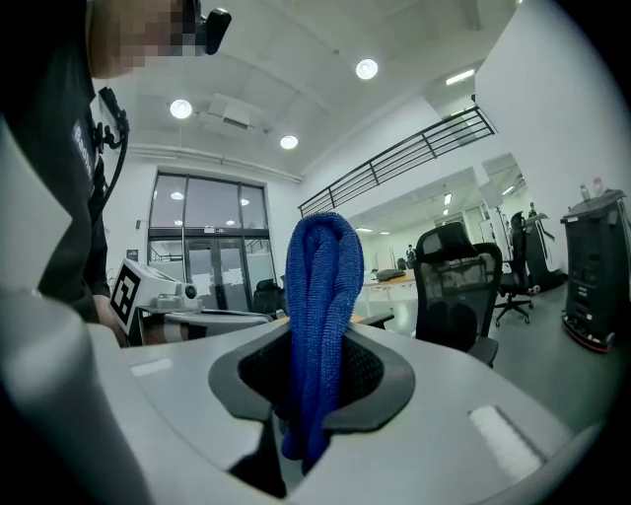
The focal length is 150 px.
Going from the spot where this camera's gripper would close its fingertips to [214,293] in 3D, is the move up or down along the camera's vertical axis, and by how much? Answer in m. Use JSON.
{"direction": "down", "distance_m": 1.221}

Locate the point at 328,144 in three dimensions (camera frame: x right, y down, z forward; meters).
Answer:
(0.490, -3.575, 4.618)

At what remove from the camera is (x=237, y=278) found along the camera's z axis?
158.21 inches

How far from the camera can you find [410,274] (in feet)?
6.784

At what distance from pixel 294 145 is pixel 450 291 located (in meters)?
5.107

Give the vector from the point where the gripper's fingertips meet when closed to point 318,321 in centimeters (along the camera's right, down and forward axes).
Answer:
(0.9, -1.0, -2.6)

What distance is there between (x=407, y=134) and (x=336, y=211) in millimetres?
2932

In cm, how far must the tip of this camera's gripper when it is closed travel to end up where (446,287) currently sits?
85.1

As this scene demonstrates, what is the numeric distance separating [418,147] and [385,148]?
2.846ft

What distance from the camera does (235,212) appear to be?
445.1 centimetres

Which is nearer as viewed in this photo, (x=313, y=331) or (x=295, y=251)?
(x=313, y=331)

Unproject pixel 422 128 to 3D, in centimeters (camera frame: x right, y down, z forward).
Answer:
(263.1, -288.1, 258.6)

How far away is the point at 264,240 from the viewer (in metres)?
4.964

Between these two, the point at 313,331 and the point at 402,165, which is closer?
the point at 313,331

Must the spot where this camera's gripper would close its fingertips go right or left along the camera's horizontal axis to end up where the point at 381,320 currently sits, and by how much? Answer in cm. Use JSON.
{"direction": "right", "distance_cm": 37.5}

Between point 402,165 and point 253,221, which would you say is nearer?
point 402,165

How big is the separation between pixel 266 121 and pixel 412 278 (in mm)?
5069

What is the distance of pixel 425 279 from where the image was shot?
73.7 centimetres

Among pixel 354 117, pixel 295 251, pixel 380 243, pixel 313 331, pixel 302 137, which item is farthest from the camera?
pixel 380 243

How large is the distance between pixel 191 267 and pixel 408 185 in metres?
5.765

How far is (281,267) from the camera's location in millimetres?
4781

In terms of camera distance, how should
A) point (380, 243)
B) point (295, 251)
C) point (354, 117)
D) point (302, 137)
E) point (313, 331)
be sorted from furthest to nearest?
point (380, 243) > point (302, 137) > point (354, 117) > point (295, 251) > point (313, 331)

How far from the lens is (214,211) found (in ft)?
13.084

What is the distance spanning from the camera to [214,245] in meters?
3.816

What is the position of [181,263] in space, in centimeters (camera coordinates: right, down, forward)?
(-345.9, 45.4, 310.7)

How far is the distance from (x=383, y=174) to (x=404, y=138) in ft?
3.668

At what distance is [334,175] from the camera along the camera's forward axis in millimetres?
4627
